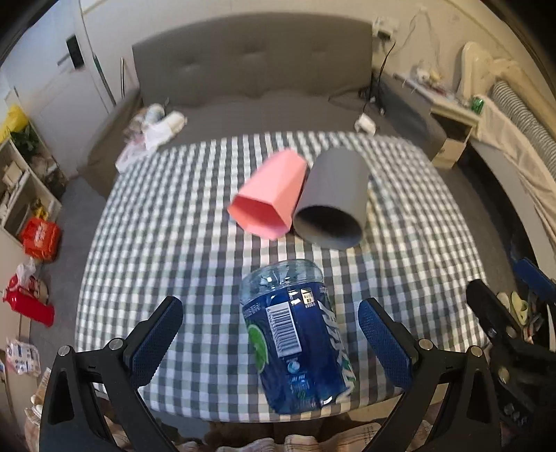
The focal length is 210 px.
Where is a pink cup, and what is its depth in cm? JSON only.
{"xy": [269, 195], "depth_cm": 19.3}
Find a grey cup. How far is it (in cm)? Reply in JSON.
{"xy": [335, 198], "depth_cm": 17.5}
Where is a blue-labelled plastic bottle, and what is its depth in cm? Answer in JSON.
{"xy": [295, 341], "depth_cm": 11.3}
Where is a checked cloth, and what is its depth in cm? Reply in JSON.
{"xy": [174, 243], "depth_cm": 24.0}
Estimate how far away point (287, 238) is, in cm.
23.6
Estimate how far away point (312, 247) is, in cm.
22.9
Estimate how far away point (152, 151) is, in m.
0.682
